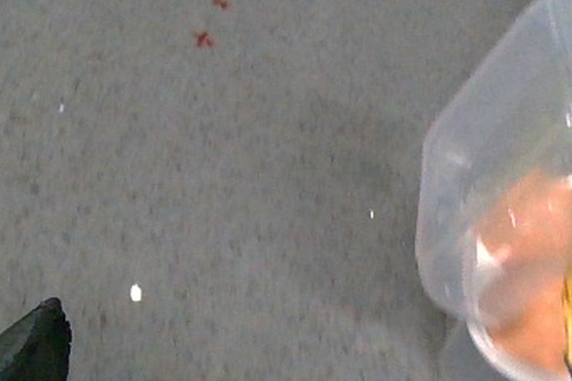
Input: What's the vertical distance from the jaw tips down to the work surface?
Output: Around 12.7 centimeters
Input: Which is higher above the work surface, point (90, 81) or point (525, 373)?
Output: Point (525, 373)
